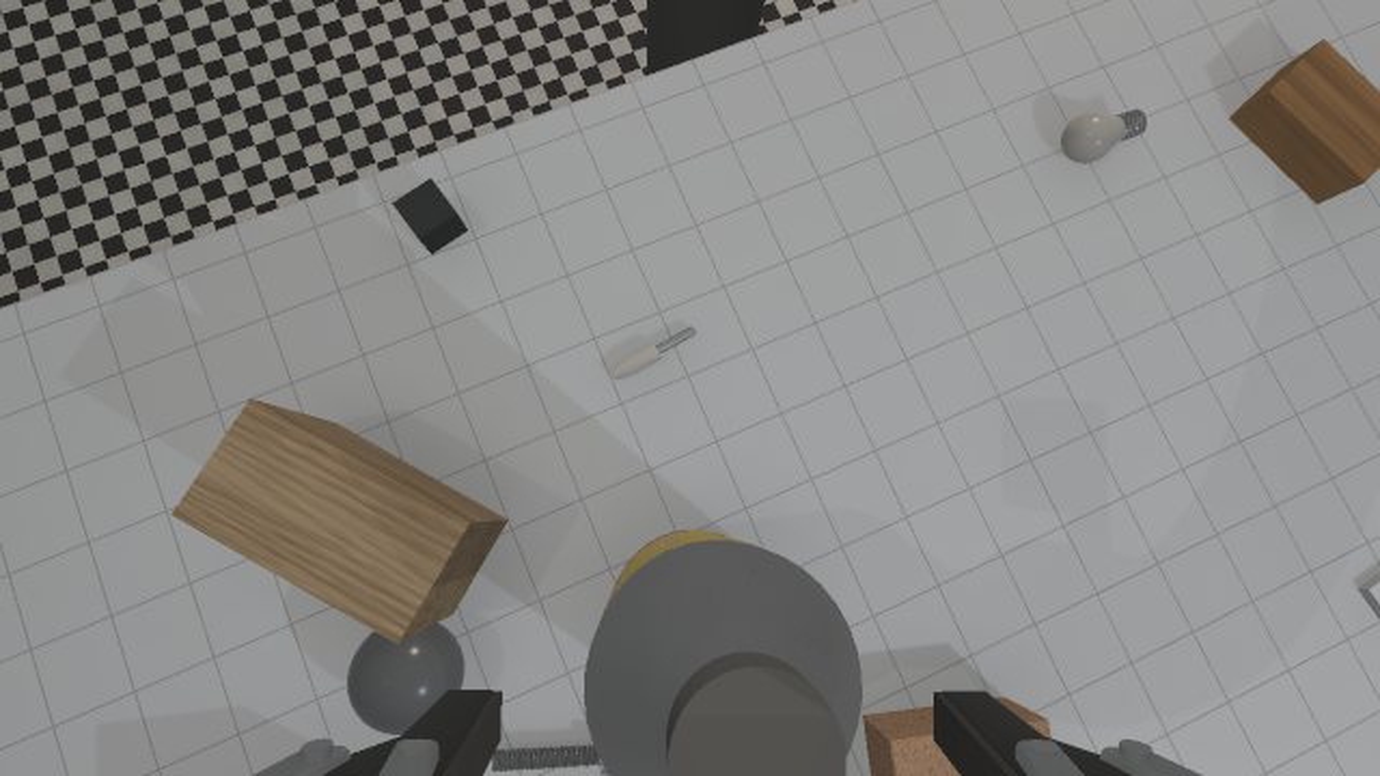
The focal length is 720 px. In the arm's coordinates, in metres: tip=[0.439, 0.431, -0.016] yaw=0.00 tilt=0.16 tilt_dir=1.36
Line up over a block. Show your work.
Block: at (341, 520)
Where the gripper would land: (701, 666)
Gap right in the image ≈ -0.110 m
Gap up in the image ≈ 0.036 m
Image right, in the arm's axes = (cos(yaw), sin(yaw)) = (cos(0.00), sin(0.00)) = (1.000, 0.000)
Image up, in the arm's axes = (-sin(yaw), cos(yaw)) = (0.000, 1.000)
Move = gap right × image right + gap up × image up = -0.110 × (1.000, 0.000) + 0.036 × (0.000, 1.000) = (-0.110, 0.036) m
Target = tip + move = (0.439, 0.431) + (-0.110, 0.036) = (0.329, 0.467) m
Distance to move = √((-0.110)² + 0.036²) = 0.116 m
Lined up before moving (within 0.02 m)? 0.116 ≥ 0.02, so no
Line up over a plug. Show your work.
Plug: at (647, 354)
Where the gripper would land: (701, 666)
Gap right in the image ≈ -0.015 m
Gap up in the image ≈ 0.104 m
Image right, in the arm's axes = (cos(yaw), sin(yaw)) = (cos(0.00), sin(0.00)) = (1.000, 0.000)
Image up, in the arm's axes = (-sin(yaw), cos(yaw)) = (0.000, 1.000)
Move = gap right × image right + gap up × image up = -0.015 × (1.000, 0.000) + 0.104 × (0.000, 1.000) = (-0.015, 0.104) m
Target = tip + move = (0.439, 0.431) + (-0.015, 0.104) = (0.424, 0.535) m
Distance to move = √((-0.015)² + 0.104²) = 0.105 m
Lined up before moving (within 0.02 m)? 0.105 ≥ 0.02, so no
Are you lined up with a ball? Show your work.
Ball: at (404, 677)
Where the gripper would land: (701, 666)
Gap right in the image ≈ -0.095 m
Gap up in the image ≈ -0.017 m
Image right, in the arm's axes = (cos(yaw), sin(yaw)) = (cos(0.00), sin(0.00)) = (1.000, 0.000)
Image up, in the arm's axes = (-sin(yaw), cos(yaw)) = (0.000, 1.000)
Move = gap right × image right + gap up × image up = -0.095 × (1.000, 0.000) + (-0.017) × (0.000, 1.000) = (-0.095, -0.017) m
Target = tip + move = (0.439, 0.431) + (-0.095, -0.017) = (0.344, 0.414) m
Distance to move = √((-0.095)² + (-0.017)²) = 0.097 m
Lined up (within 0.02 m)? 0.097 ≥ 0.02, so no
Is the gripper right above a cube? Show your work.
Cube: at (430, 216)
Where the gripper would land: (701, 666)
Gap right in the image ≈ -0.105 m
Gap up in the image ≈ 0.156 m
Image right, in the arm's axes = (cos(yaw), sin(yaw)) = (cos(0.00), sin(0.00)) = (1.000, 0.000)
Image up, in the arm's axes = (-sin(yaw), cos(yaw)) = (0.000, 1.000)
Move = gap right × image right + gap up × image up = -0.105 × (1.000, 0.000) + 0.156 × (0.000, 1.000) = (-0.105, 0.156) m
Target = tip + move = (0.439, 0.431) + (-0.105, 0.156) = (0.334, 0.587) m
Distance to move = √((-0.105)² + 0.156²) = 0.188 m
Lined up (within 0.02 m)? 0.188 ≥ 0.02, so no
